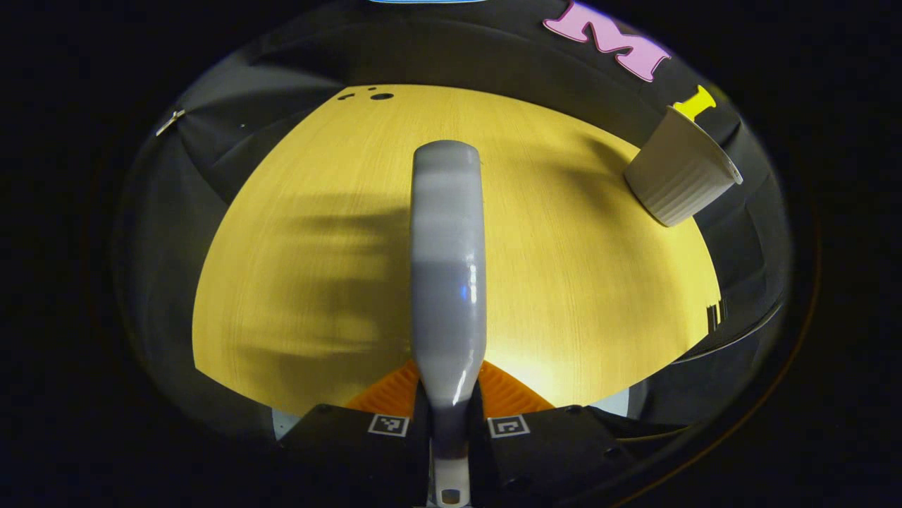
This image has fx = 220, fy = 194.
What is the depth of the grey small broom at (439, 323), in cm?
9.0
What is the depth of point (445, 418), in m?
0.077
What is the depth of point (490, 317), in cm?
15.9
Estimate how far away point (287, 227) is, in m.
0.170
